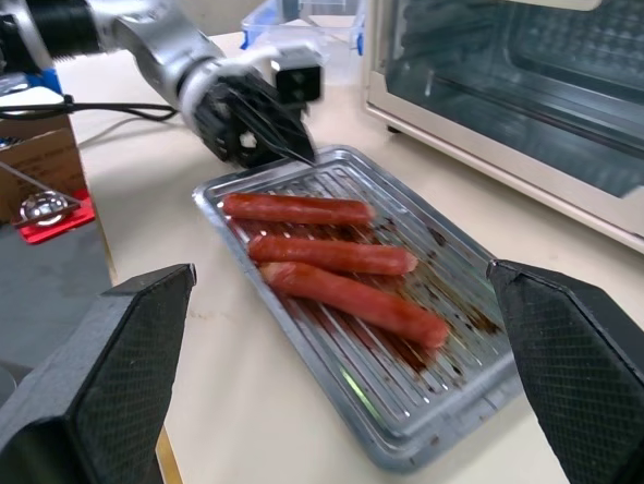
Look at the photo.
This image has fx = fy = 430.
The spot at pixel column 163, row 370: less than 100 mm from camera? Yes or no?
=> Yes.
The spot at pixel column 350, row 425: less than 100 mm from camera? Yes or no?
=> No.
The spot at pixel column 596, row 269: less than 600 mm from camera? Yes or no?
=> Yes.
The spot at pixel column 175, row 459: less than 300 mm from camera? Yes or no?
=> Yes.
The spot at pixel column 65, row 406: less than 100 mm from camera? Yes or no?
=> Yes.
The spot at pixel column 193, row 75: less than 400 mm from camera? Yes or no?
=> Yes.
